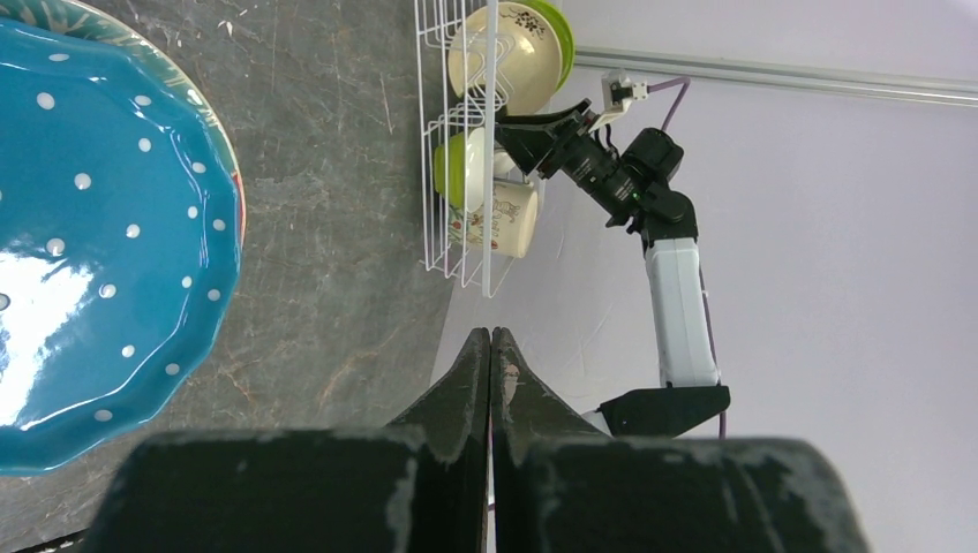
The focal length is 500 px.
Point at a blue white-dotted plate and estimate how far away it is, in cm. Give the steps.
Pixel: (120, 202)
Endpoints: (119, 50), (119, 433)
Apparent span = 433 - 50 = 383 px
True span ≈ 19.5 cm
Distance from the camera = focal length * true span / apparent span = 500 * 19.5 / 383 = 25.5 cm
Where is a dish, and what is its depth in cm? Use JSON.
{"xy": [527, 69], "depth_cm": 67.4}
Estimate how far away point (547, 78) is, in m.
0.677
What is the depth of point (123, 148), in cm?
25.3
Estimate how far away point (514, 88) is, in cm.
68.7
